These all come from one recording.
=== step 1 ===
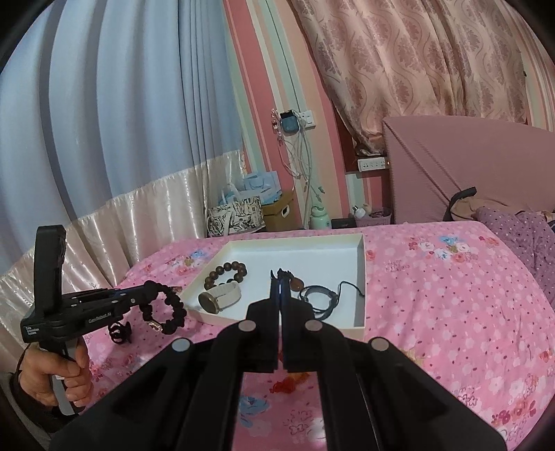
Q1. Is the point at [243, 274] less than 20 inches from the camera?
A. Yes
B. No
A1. A. Yes

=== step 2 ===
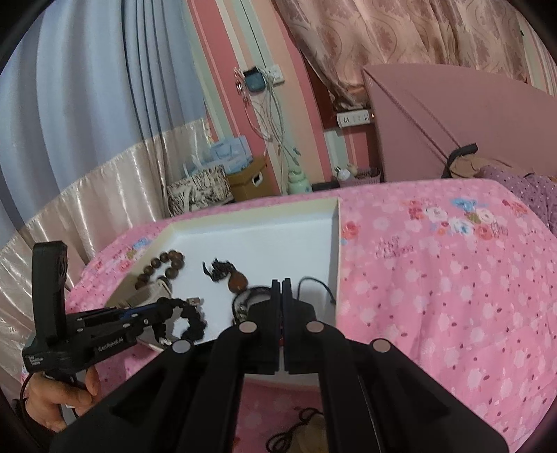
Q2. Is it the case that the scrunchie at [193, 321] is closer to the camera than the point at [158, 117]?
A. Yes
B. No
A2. A. Yes

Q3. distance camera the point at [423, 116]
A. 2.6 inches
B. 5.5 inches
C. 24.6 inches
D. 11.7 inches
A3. C. 24.6 inches

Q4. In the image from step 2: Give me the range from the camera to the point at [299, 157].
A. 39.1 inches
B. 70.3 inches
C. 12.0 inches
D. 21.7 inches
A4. A. 39.1 inches

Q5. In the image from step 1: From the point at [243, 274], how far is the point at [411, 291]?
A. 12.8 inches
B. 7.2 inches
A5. A. 12.8 inches

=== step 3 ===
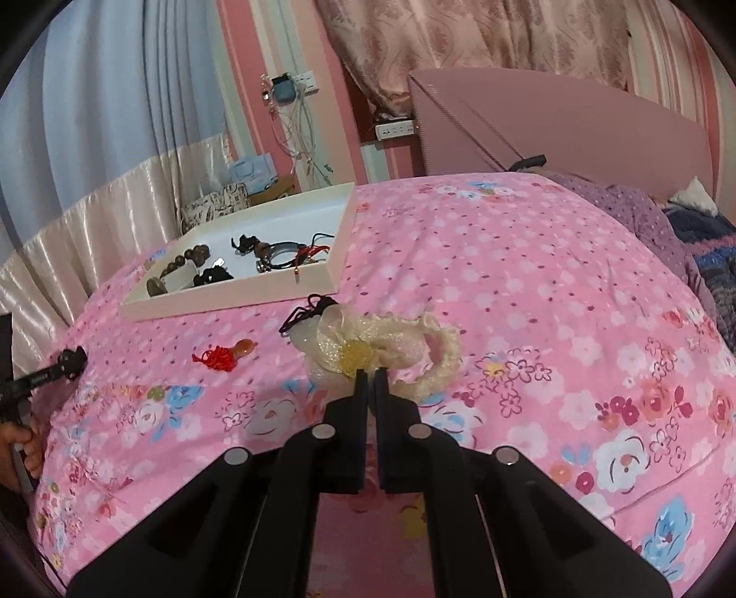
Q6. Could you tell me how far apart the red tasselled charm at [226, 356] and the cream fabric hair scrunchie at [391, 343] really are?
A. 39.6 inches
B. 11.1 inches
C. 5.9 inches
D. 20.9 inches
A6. C. 5.9 inches

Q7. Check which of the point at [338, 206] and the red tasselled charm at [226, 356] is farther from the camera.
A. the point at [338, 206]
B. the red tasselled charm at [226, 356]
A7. A. the point at [338, 206]

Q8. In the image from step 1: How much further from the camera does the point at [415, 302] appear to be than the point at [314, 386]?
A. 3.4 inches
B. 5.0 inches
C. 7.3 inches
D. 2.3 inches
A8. D. 2.3 inches

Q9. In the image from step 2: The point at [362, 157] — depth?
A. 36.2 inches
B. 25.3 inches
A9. A. 36.2 inches

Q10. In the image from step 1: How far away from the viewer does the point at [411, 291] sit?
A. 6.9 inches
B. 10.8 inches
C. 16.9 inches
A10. B. 10.8 inches

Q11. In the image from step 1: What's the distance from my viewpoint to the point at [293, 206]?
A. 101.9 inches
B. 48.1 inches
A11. B. 48.1 inches

